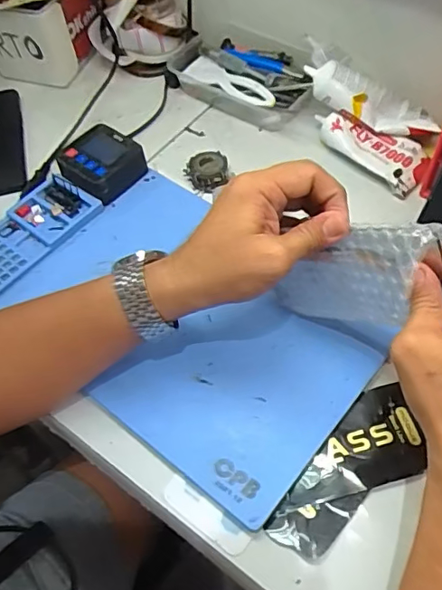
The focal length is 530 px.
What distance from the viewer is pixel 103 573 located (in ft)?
1.853

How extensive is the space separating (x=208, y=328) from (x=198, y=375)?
4.6cm

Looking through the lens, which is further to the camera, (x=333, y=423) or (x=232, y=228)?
(x=333, y=423)

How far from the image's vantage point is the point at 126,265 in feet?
1.266

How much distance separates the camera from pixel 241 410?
1.337 ft

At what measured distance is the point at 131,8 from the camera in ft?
2.069

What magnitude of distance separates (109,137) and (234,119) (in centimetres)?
15.0

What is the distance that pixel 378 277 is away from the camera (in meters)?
0.344

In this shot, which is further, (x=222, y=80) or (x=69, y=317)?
(x=222, y=80)

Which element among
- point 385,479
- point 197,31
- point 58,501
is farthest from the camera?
point 197,31

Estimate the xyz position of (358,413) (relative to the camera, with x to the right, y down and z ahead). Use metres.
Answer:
(0.108, 0.093, 0.406)

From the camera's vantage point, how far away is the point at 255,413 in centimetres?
40.5

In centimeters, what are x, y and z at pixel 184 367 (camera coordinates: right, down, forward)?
(-3.0, 6.0, 43.2)

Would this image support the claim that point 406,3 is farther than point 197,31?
No

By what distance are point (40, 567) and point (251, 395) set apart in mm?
315

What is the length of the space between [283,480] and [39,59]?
0.565 m

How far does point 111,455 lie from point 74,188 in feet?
0.903

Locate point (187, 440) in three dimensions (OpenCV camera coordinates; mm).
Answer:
(-26, 112, 399)

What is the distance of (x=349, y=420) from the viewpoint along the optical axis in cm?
40.2

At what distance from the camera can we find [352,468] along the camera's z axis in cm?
38.5

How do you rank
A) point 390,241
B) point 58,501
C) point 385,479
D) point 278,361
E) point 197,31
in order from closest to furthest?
point 390,241
point 385,479
point 278,361
point 58,501
point 197,31

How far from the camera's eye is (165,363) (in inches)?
17.18

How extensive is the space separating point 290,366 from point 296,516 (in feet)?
0.378
